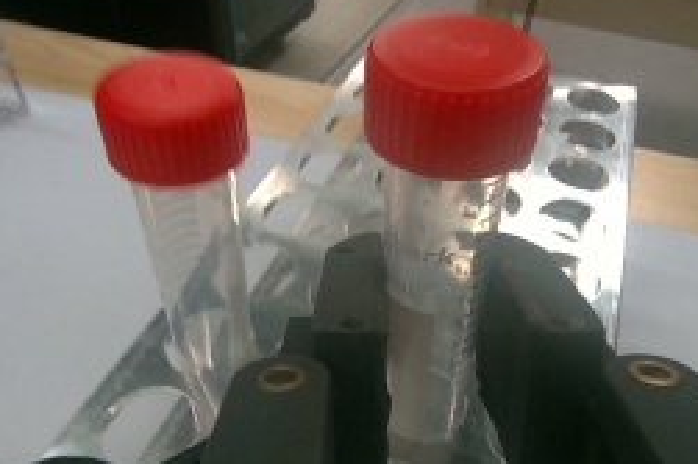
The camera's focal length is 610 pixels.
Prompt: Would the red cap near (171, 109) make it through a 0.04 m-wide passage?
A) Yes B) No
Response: A) Yes

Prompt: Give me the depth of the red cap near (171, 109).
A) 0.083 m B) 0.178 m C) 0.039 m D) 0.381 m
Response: A) 0.083 m

